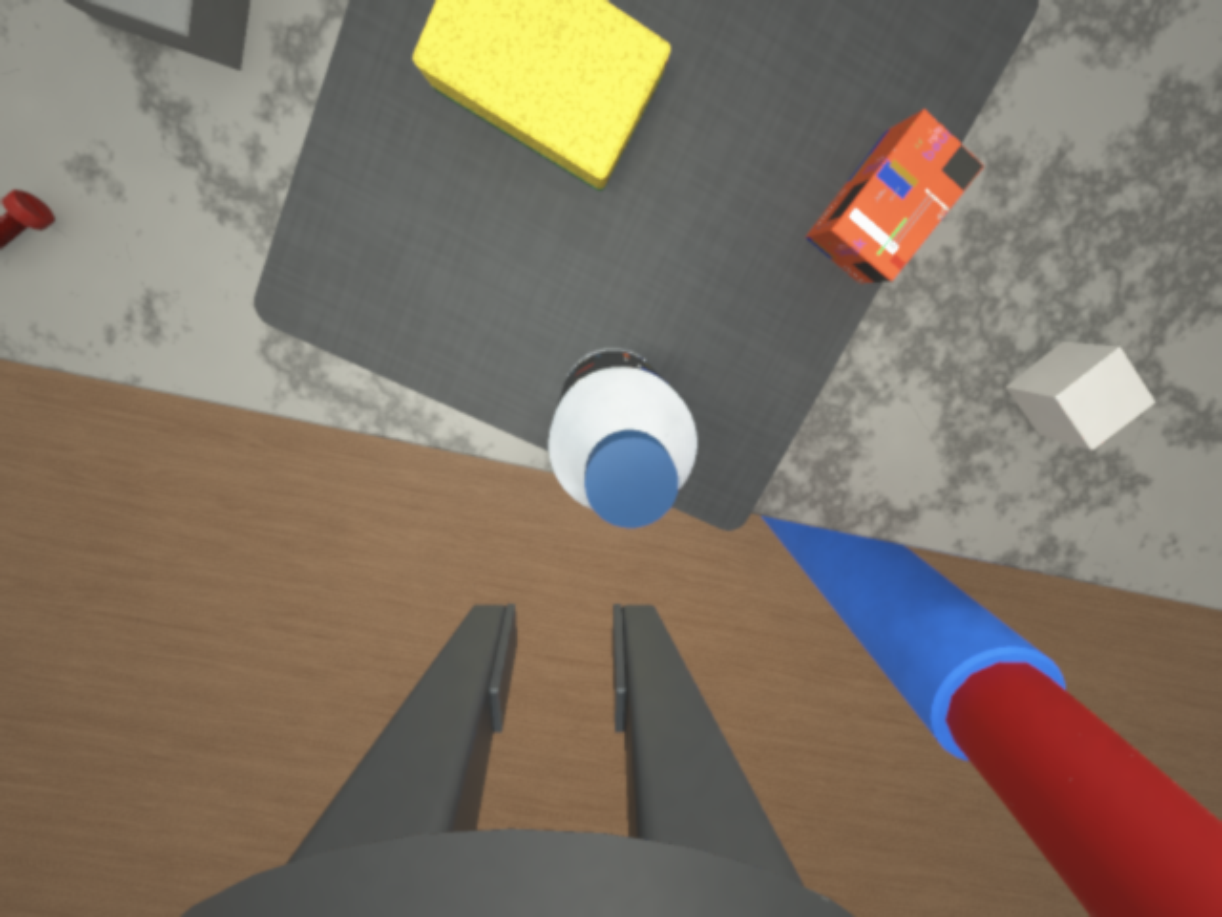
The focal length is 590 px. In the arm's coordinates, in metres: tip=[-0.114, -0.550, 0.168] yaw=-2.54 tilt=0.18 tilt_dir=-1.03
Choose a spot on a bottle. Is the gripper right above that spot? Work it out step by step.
Bottle: pixel (623, 459)
Spot straight below the gripper: (576, 471)
Error right in the image ≈ 0.015 m
Error up in the image ≈ 0.013 m
Image right, in the arm's axes = (cos(yaw), sin(yaw)) = (cos(-2.54), sin(-2.54)) = (-0.824, -0.566)
Image up, in the arm's axes = (-sin(yaw), cos(yaw)) = (0.566, -0.824)
Move = error right * image right + error up * image up = 0.015 * (-0.824, -0.566) + 0.013 * (0.566, -0.824) = (-0.005, -0.019) m
Target = tip + move = (-0.114, -0.550) + (-0.005, -0.019) = (-0.119, -0.569) m
Distance to move = sqrt((-0.005)^2 + (-0.019)^2) = 0.01965 m
Lined up (within 0.02 m)? 0.01965 < 0.02, so yes
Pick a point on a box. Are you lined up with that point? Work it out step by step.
Box: pixel (894, 199)
Spot straight below the gripper: (576, 471)
Error right in the image ≈ 0.151 m
Error up in the image ≈ 0.110 m
Image right, in the arm's axes = (cos(yaw), sin(yaw)) = (cos(-2.54), sin(-2.54)) = (-0.824, -0.566)
Image up, in the arm's axes = (-sin(yaw), cos(yaw)) = (0.566, -0.824)
Move = error right * image right + error up * image up = 0.151 * (-0.824, -0.566) + 0.110 * (0.566, -0.824) = (-0.062, -0.176) m
Target = tip + move = (-0.114, -0.550) + (-0.062, -0.176) = (-0.176, -0.726) m
Distance to move = sqrt((-0.062)^2 + (-0.176)^2) = 0.187 m
Lined up (within 0.02 m)? 0.187 >= 0.02, so no
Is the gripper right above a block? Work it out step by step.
Block: pixel (1081, 394)
Spot straight below the gripper: (576, 471)
Error right in the image ≈ 0.265 m
Error up in the image ≈ 0.017 m
Image right, in the arm's axes = (cos(yaw), sin(yaw)) = (cos(-2.54), sin(-2.54)) = (-0.824, -0.566)
Image up, in the arm's axes = (-sin(yaw), cos(yaw)) = (0.566, -0.824)
Move = error right * image right + error up * image up = 0.265 * (-0.824, -0.566) + 0.017 * (0.566, -0.824) = (-0.209, -0.164) m
Target = tip + move = (-0.114, -0.550) + (-0.209, -0.164) = (-0.323, -0.714) m
Distance to move = sqrt((-0.209)^2 + (-0.164)^2) = 0.266 m
Lined up (within 0.02 m)? 0.266 >= 0.02, so no
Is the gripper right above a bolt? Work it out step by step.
Bolt: pixel (23, 214)
Spot straight below the gripper: (576, 471)
Error right in the image ≈ -0.276 m
Error up in the image ≈ 0.095 m
Image right, in the arm's axes = (cos(yaw), sin(yaw)) = (cos(-2.54), sin(-2.54)) = (-0.824, -0.566)
Image up, in the arm's axes = (-sin(yaw), cos(yaw)) = (0.566, -0.824)
Move = error right * image right + error up * image up = -0.276 * (-0.824, -0.566) + 0.095 * (0.566, -0.824) = (0.281, 0.078) m
Target = tip + move = (-0.114, -0.550) + (0.281, 0.078) = (0.167, -0.472) m
Distance to move = sqrt(0.281^2 + 0.078^2) = 0.292 m
Lined up (within 0.02 m)? 0.292 >= 0.02, so no
